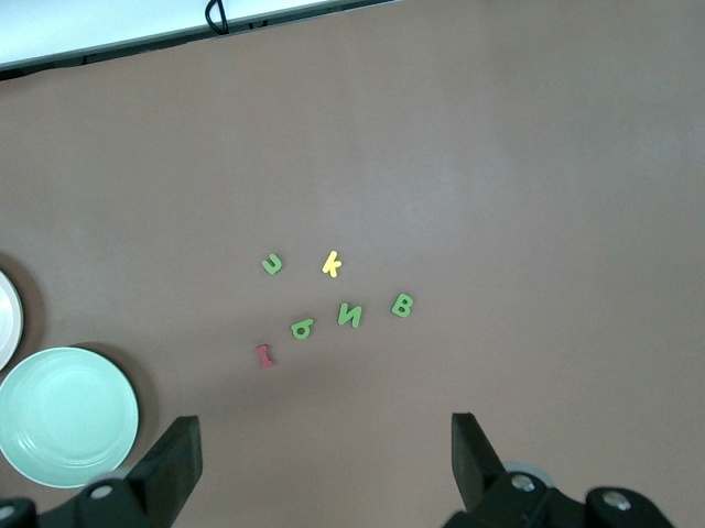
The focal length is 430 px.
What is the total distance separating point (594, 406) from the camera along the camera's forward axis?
2.051ft

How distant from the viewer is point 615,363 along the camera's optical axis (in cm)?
62.4

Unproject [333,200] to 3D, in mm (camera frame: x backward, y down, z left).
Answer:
(-612, -94, 31)

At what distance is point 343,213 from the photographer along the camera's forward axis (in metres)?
0.613

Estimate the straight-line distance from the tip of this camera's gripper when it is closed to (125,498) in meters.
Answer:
0.077

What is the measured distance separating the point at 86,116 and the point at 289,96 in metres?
0.291

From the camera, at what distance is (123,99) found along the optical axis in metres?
0.604

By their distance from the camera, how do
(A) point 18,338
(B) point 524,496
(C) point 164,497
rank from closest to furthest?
(B) point 524,496 → (C) point 164,497 → (A) point 18,338

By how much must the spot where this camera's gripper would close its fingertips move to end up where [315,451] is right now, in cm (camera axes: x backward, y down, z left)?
(-45.7, 21.2, 4.6)

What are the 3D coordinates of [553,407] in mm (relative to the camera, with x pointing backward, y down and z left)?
(-624, 209, -293)

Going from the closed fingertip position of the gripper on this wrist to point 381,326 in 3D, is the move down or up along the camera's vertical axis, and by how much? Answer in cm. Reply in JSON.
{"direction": "down", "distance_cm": 2.7}

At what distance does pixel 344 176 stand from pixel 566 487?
22.28 inches

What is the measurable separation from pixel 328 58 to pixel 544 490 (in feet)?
2.034

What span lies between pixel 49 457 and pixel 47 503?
0.246 feet

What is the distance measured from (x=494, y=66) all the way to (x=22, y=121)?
67.9cm

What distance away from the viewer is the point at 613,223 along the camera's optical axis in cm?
61.8

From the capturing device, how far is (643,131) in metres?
0.614

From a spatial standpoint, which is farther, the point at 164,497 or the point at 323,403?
the point at 323,403

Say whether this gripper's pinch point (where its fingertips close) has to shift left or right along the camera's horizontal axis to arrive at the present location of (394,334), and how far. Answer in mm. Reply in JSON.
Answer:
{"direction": "right", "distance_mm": 69}

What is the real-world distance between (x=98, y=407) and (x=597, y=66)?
874 mm

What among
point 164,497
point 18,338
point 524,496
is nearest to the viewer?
point 524,496

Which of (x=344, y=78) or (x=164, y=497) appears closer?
(x=164, y=497)

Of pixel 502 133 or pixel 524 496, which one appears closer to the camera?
pixel 524 496

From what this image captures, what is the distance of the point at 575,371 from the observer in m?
0.623

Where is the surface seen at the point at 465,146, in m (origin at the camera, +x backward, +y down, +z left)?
(-0.612, -0.172, -0.159)

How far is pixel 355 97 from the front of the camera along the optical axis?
60.8 cm

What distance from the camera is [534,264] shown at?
61.8cm
